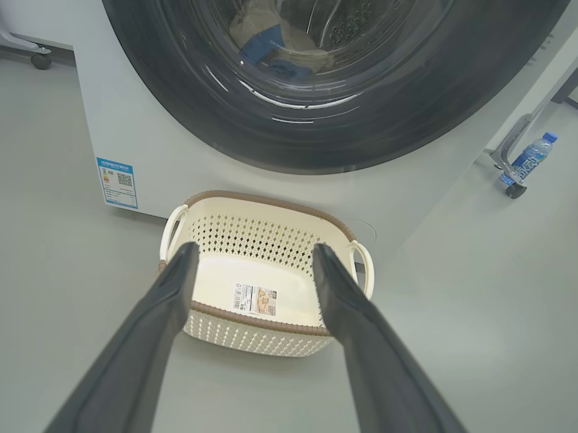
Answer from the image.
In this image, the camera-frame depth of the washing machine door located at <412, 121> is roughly 39 centimetres.
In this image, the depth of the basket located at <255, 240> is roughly 58 centimetres.
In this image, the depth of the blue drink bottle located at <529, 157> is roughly 118 centimetres.
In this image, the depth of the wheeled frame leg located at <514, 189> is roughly 115 centimetres.
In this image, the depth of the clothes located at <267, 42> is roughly 45 centimetres.
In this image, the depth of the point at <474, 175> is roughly 124 centimetres.
